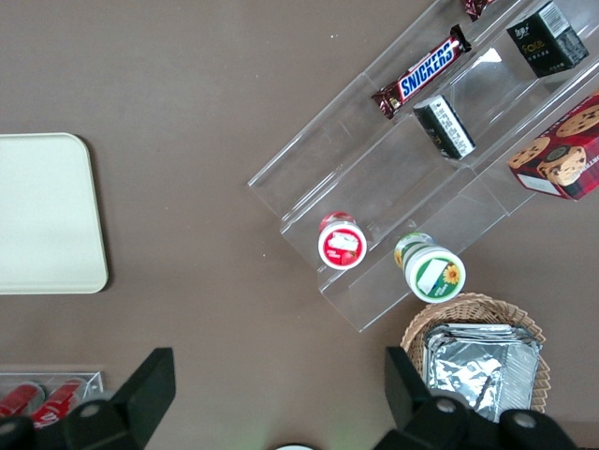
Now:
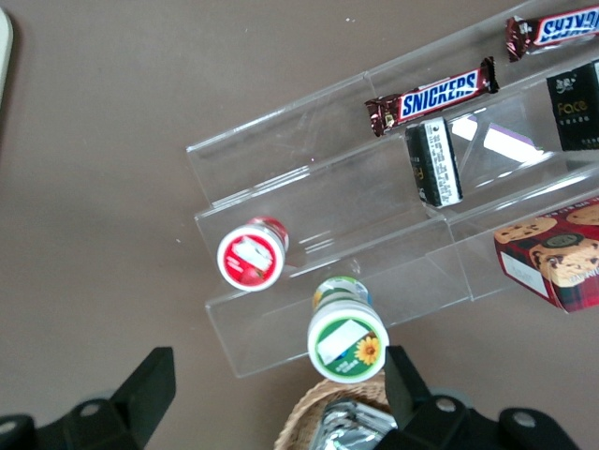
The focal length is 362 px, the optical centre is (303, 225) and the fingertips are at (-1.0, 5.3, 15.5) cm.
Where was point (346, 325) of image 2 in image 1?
[431, 263]
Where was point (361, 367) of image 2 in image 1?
[451, 287]
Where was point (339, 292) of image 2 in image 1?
[414, 245]
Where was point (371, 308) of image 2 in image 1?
[442, 247]
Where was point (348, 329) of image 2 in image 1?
[434, 266]
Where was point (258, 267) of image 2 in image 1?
[350, 249]
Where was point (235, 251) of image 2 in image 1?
[330, 245]
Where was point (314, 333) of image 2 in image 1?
[412, 276]
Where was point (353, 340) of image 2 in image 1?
[439, 272]
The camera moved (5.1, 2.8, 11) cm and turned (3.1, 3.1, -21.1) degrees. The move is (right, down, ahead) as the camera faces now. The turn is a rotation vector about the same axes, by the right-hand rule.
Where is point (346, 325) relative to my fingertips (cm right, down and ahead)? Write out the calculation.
In image 1: (431, 263)
Lens distortion: small
Corrected for the turn = (431, 263) rotated by (-3.1, -3.1, 21.1) degrees = (385, 322)
Shift in x = 385 - 346 = 39 px
Pixels from centre = 385 - 303 = 82 px
Depth = (focal length * move right - pixels from centre * move ahead) / shift = (362 * 5.1 - 82 * 11) / 39 = (1846.2 - 902) / 39 = 944.2 / 39 = 24.2 cm
Right of the camera = (x - centre x) * depth / focal length = (346 - 303) * 24.2 / 362 = 2.9 cm
Down from the camera = (y - centre y) * depth / focal length = (325 - 225) * 24.2 / 362 = 6.7 cm
From the fingertips = (right, down, depth) - fingertips = (2.9, 6.7, 24.2) - (-1.0, 5.3, 15.5) = (3.9, 1.4, 8.7) cm
Between the fingers? no
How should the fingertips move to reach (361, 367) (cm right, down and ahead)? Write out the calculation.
In image 1: (451, 287)
Lens distortion: small
Corrected for the turn = (451, 287) rotated by (-3.1, -3.1, 21.1) degrees = (396, 351)
Shift in x = 396 - 361 = 35 px
Pixels from centre = 396 - 303 = 93 px
Depth = (focal length * move right - pixels from centre * move ahead) / shift = (362 * 5.1 - 93 * 11) / 35 = (1846.2 - 1023) / 35 = 823.2 / 35 = 23.5 cm
Right of the camera = (x - centre x) * depth / focal length = (361 - 303) * 23.5 / 362 = 3.8 cm
Down from the camera = (y - centre y) * depth / focal length = (367 - 225) * 23.5 / 362 = 9.2 cm
From the fingertips = (right, down, depth) - fingertips = (3.8, 9.2, 23.5) - (-1.0, 5.3, 15.5) = (4.8, 3.9, 8.0) cm
Between the fingers? no
